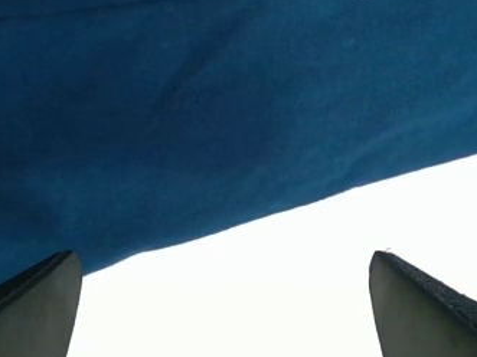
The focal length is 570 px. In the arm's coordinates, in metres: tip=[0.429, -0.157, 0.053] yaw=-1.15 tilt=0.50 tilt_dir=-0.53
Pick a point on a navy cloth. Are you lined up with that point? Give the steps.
Navy cloth: at (111, 68)
Spot straight below the gripper: (184, 206)
Error right in the image ~ -0.017 m
Error up in the image ~ 0.048 m
Image right, in the arm's axes = (cos(yaw), sin(yaw)) = (cos(-1.15), sin(-1.15)) = (0.408, -0.913)
Image up, in the arm's axes = (-sin(yaw), cos(yaw)) = (0.913, 0.408)
Move = error right * image right + error up * image up = -0.017 * (0.408, -0.913) + 0.048 * (0.913, 0.408) = (0.037, 0.035) m
New position = tip + move = (0.429, -0.157) + (0.037, 0.035) = (0.466, -0.122) m
Length of the move = sqrt(0.037**2 + 0.035**2) = 0.051 m
Lined up (within 0.02 m)? 0.051 >= 0.02, so no
